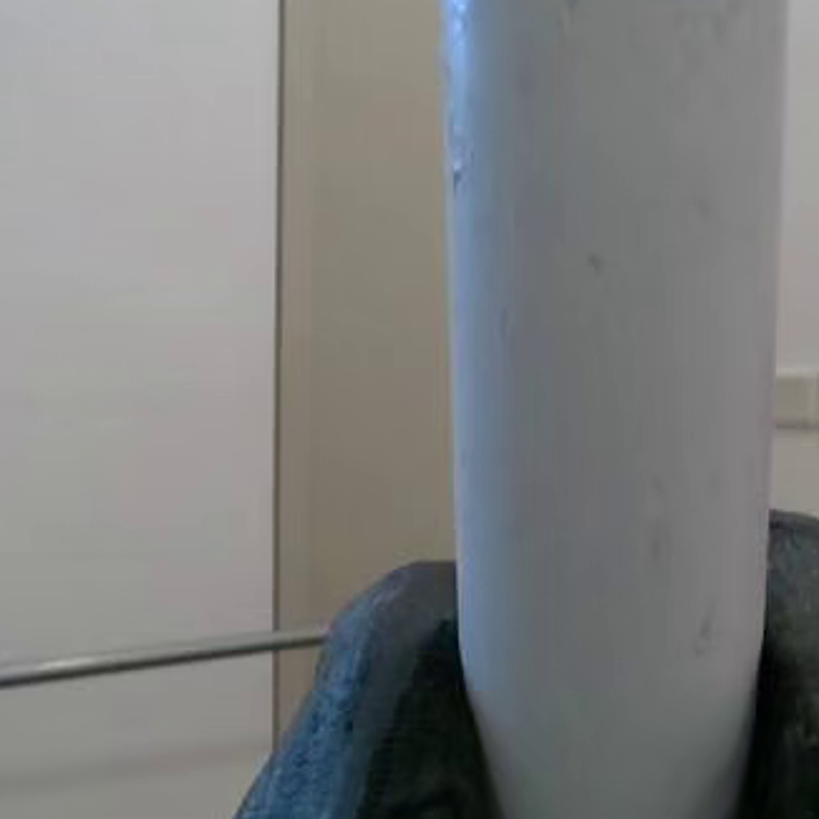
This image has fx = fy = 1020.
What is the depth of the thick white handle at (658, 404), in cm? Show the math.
True size ≈ 2.1 cm
Endpoints: (454, 404), (772, 404)
Size in the image = 772 − 454 = 318 px
Depth = focal length × true size / size in the image = 1020 × 2.1 / 318 = 6.7 cm
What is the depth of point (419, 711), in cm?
6.7
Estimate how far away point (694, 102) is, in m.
0.06
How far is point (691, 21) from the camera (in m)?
0.06
